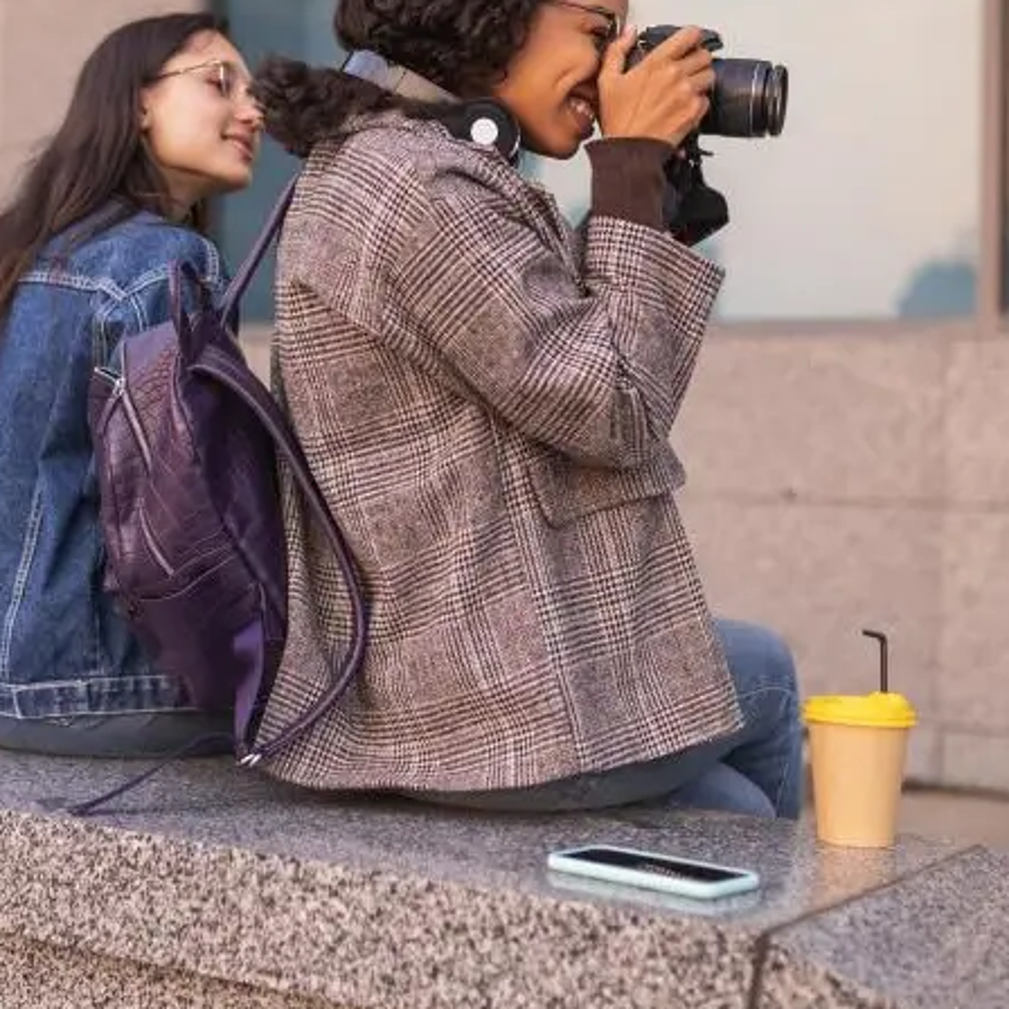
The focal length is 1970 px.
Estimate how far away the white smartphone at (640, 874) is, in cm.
198.2
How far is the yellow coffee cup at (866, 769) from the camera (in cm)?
217.2
